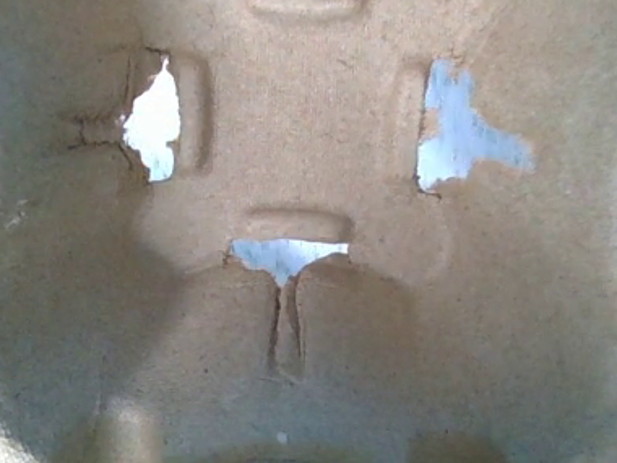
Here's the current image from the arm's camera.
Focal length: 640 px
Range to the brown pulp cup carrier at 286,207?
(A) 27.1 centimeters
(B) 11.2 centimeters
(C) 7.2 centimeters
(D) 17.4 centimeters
B
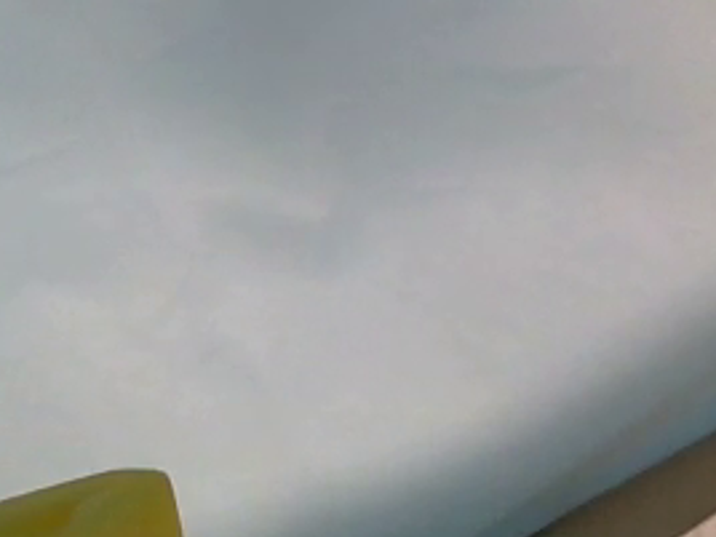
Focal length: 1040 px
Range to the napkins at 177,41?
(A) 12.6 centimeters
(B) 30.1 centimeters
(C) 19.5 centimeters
C
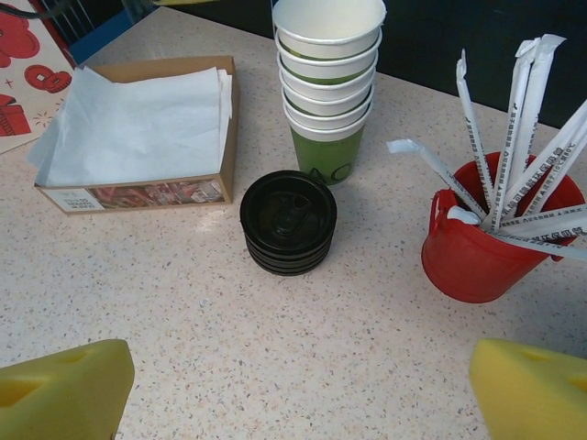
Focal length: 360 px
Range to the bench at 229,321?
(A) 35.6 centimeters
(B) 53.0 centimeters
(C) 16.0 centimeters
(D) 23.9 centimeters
A
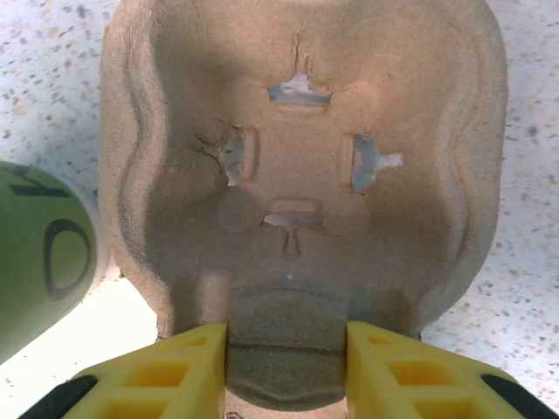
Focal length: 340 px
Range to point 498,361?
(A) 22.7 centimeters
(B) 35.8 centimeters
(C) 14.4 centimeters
C
